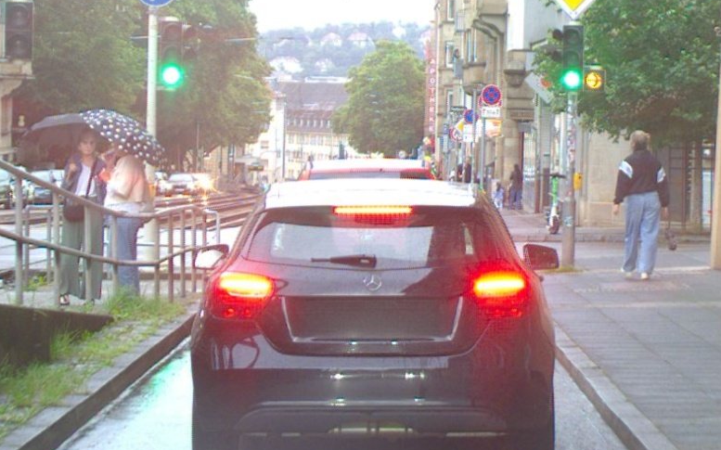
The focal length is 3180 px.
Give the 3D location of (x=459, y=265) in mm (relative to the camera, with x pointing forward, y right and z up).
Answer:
(14862, 465, -192)

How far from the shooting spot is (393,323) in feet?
48.4

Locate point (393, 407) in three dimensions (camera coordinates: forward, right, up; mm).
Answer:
(14672, 154, -837)

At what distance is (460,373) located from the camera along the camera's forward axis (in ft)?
48.6

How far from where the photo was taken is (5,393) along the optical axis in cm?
1766

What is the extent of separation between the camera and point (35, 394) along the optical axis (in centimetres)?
1820

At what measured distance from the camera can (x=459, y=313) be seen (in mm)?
14509

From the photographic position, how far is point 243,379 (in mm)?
14769

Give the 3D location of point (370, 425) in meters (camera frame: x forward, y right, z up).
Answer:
(14.81, 0.05, -0.93)

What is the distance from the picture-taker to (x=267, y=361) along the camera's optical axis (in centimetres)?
1480

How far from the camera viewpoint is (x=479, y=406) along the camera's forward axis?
1470 cm

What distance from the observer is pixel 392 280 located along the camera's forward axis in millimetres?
14793
